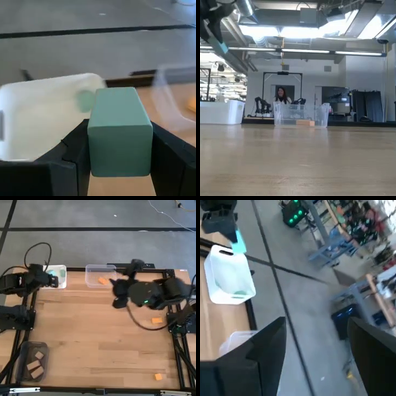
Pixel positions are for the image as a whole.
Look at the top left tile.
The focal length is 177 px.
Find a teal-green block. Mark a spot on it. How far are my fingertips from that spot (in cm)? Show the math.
Where the fingertips would meet: pixel (117, 130), depth ≈ 11.0 cm
Teal-green block: pixel (119, 132), depth ≈ 8.0 cm
Ahead = object depth - fingertip depth = 8.0 - 11.0 = -3.0 cm
Right of the fingertips ≈ -0.2 cm
Down from the fingertips ≈ -0.4 cm
Straight-line distance = sqrt(ahead^2 + right^2 + down^2) = sqrt((-3.0)^2 + (-0.2)^2 + (-0.4)^2) = 3.0 cm
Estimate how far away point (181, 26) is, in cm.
218.8
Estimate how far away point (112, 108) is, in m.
0.097
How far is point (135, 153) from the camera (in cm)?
8.3
